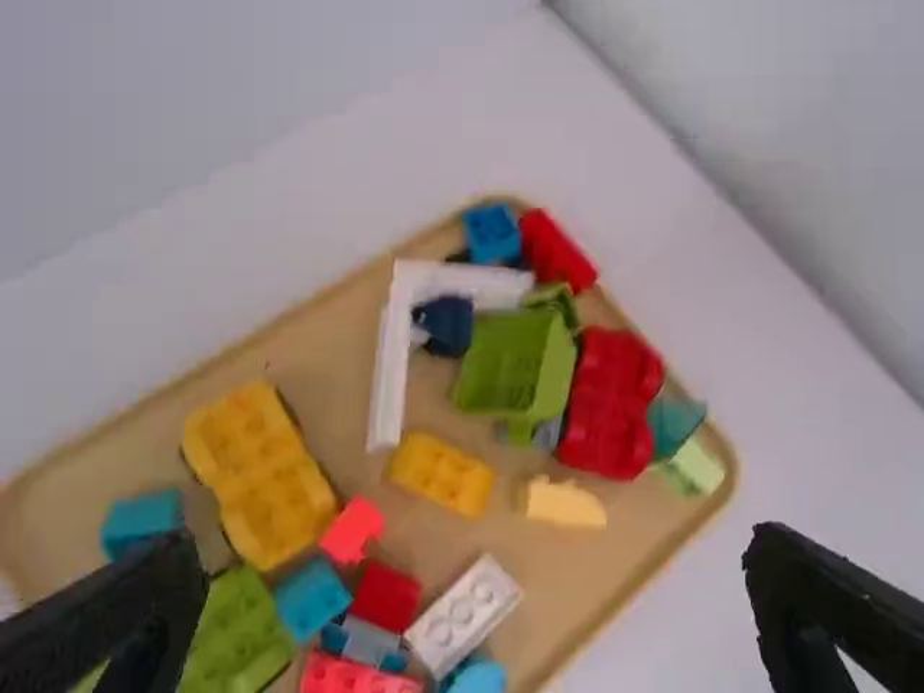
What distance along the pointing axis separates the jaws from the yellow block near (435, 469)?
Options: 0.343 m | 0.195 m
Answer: 0.195 m
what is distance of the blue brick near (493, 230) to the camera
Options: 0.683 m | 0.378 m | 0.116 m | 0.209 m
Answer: 0.378 m
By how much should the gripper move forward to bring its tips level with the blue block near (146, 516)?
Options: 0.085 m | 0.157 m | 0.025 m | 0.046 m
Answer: 0.157 m
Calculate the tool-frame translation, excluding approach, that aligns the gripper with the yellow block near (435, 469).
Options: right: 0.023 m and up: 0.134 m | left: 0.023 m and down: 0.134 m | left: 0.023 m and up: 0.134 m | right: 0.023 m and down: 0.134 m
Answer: left: 0.023 m and down: 0.134 m
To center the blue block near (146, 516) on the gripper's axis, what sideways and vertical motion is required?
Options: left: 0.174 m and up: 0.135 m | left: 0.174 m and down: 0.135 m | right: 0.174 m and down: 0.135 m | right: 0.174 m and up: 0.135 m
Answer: left: 0.174 m and down: 0.135 m
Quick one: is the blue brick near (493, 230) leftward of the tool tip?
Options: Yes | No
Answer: No
